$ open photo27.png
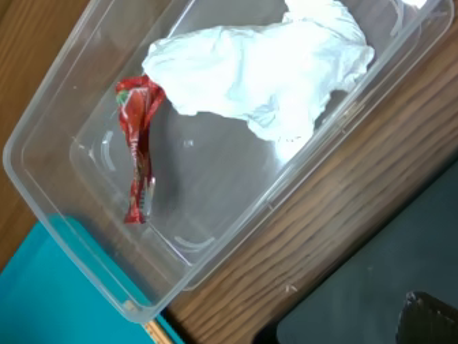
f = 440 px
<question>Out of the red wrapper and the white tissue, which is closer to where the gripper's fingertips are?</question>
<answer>The white tissue</answer>
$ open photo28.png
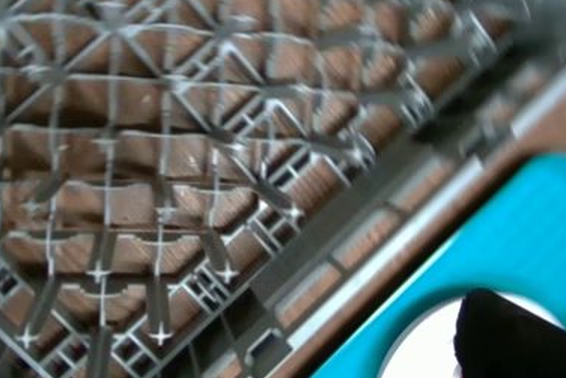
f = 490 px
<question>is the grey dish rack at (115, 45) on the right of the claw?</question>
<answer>No</answer>
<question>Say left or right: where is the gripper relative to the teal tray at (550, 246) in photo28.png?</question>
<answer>Left</answer>
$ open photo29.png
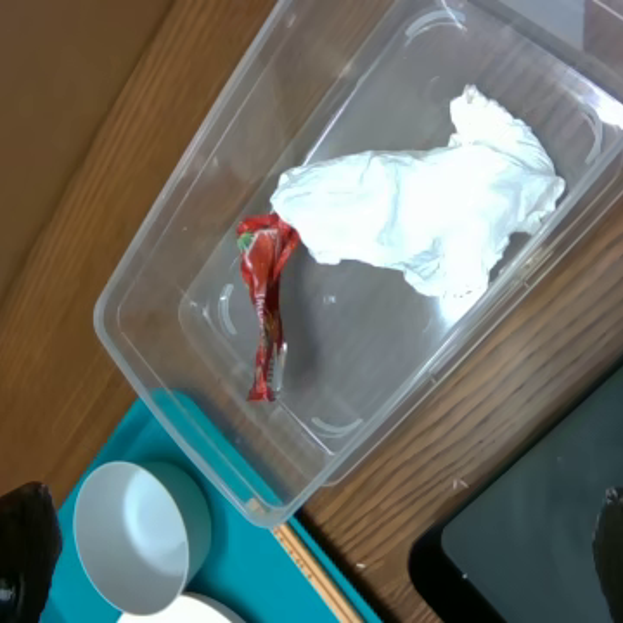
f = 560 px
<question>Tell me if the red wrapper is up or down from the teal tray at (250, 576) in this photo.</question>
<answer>Up</answer>
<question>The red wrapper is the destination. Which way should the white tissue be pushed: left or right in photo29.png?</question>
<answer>Left</answer>
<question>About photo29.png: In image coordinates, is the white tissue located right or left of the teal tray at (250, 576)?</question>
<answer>Right</answer>
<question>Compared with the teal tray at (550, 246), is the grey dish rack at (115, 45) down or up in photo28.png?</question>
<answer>Up</answer>
